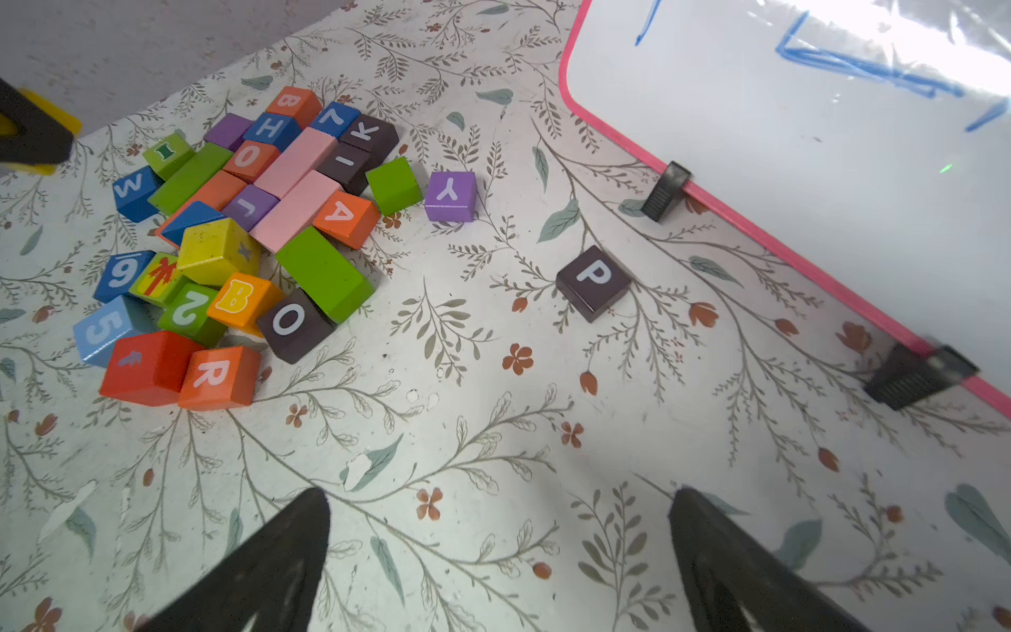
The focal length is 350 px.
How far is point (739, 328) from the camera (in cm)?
19.3
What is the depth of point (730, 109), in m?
0.184
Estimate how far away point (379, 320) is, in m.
0.215
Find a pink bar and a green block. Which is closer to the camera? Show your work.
Pink bar: pixel (300, 205), depth ~ 23.9 cm
Green block: pixel (338, 288), depth ~ 20.9 cm
Compare the depths: 20.9 < 23.9
Closer: green block
